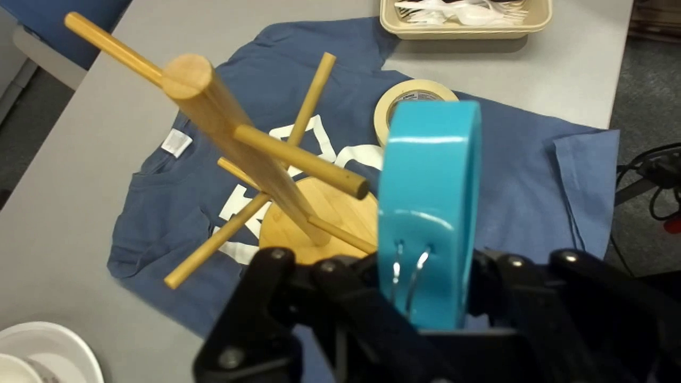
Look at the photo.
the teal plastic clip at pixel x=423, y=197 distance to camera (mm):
120
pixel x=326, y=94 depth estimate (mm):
545
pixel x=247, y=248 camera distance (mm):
482
